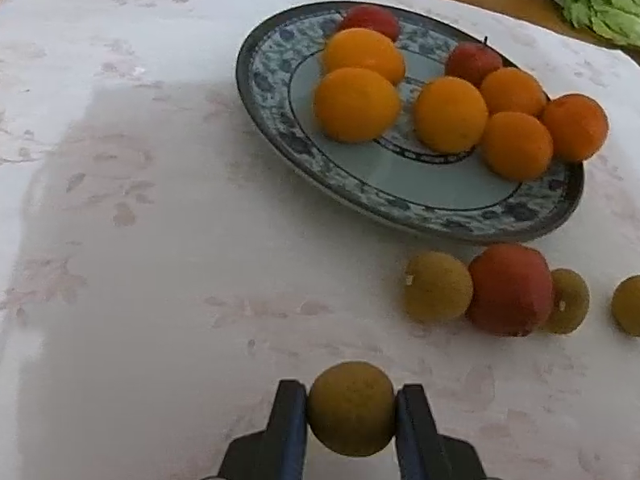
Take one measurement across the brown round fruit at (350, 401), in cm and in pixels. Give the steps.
Actual size: about 2.3 cm
Endpoints: (349, 361), (352, 456)
Size in the image = sqrt((352 - 349)^2 + (456 - 361)^2) = 95 px
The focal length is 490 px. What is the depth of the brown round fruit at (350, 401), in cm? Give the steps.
Distance = focal length * actual size / size in the image = 490 * 2.3 / 95 = 11.9 cm
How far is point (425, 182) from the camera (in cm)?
20.8
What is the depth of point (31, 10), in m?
0.22
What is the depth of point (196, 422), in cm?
13.3
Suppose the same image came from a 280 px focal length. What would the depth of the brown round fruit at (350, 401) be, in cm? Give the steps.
Distance = focal length * actual size / size in the image = 280 * 2.3 / 95 = 6.8 cm
